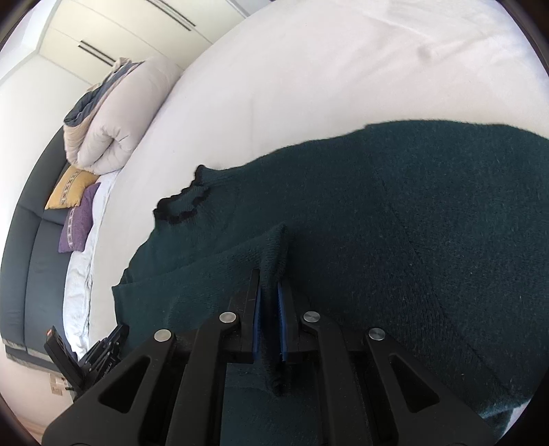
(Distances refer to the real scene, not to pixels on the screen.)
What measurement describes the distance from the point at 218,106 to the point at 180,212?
0.811ft

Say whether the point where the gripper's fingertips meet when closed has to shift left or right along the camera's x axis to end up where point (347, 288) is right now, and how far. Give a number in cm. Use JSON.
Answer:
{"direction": "right", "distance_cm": 4.5}

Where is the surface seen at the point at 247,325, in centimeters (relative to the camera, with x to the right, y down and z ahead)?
(-0.9, 4.1, 7.9)

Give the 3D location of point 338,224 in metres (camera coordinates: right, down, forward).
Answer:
(0.044, 0.000, 0.134)

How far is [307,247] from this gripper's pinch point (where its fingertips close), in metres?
0.03

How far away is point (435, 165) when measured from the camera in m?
0.10

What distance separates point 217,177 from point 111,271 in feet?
1.88

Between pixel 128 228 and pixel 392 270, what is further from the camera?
pixel 128 228

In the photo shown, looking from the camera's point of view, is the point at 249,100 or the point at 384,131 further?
the point at 249,100

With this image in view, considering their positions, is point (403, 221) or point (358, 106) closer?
point (403, 221)

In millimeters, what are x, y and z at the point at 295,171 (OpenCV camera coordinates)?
(21, -43, 170)

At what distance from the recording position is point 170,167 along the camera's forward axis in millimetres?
409

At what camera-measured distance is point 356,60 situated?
184 mm

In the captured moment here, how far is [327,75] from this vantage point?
8.15 inches

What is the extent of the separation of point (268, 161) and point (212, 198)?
73 mm

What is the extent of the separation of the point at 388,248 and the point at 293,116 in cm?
18.2

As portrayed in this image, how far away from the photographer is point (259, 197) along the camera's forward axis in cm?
18.7

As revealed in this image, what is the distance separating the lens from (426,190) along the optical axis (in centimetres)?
10.5

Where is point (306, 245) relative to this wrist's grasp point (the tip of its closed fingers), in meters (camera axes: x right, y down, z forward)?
(0.023, -0.022, 0.012)

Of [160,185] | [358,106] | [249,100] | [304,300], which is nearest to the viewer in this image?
[304,300]

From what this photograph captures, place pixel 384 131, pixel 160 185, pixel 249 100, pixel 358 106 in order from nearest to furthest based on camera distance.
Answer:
pixel 384 131
pixel 358 106
pixel 249 100
pixel 160 185

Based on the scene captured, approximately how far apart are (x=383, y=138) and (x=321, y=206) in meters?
0.07

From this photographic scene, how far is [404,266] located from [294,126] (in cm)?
18.1

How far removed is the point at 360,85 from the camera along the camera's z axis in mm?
173

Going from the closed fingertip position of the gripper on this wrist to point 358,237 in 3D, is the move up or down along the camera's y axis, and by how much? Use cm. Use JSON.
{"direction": "up", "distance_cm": 2.8}

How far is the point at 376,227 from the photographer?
11.9cm

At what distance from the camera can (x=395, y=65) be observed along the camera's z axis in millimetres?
148
